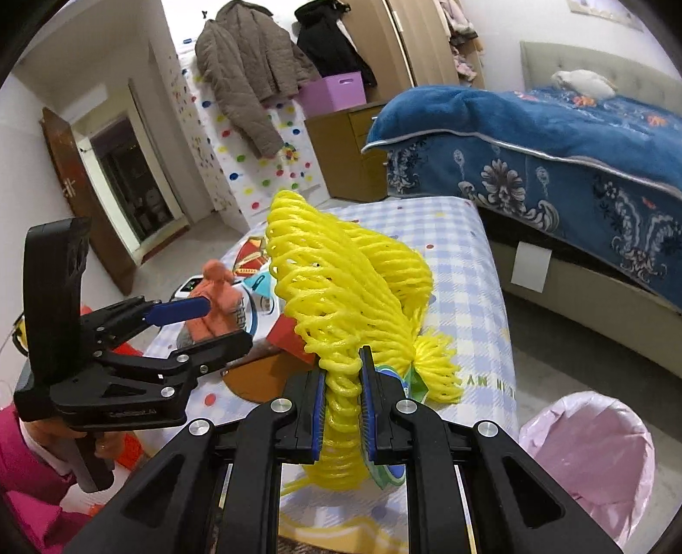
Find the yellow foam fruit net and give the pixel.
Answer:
(344,307)

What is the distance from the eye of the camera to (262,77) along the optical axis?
1.14 meters

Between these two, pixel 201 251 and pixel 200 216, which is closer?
pixel 201 251

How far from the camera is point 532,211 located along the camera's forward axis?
0.40 m

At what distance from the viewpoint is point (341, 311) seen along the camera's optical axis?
10.8cm

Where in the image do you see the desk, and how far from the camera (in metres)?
(465, 272), 0.274 metres

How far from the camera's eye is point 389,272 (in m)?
0.17

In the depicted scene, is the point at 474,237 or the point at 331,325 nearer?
the point at 331,325

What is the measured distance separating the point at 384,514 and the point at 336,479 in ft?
0.19

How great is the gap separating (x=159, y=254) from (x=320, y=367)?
10.048 feet

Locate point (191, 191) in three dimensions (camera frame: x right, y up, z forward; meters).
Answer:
(-1.737, 1.015, 2.651)

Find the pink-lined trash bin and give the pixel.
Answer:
(599, 453)

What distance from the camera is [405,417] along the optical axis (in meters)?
0.07

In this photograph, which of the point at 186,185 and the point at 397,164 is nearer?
the point at 397,164

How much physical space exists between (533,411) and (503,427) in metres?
0.48

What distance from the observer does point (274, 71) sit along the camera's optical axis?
3.835ft

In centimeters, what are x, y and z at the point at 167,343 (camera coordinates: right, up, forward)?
(-25.3, -9.3, 32.0)

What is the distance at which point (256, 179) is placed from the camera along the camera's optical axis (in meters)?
1.48

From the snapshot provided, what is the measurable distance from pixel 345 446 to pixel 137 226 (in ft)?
13.92

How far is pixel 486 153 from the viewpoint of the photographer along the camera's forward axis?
41.2 centimetres
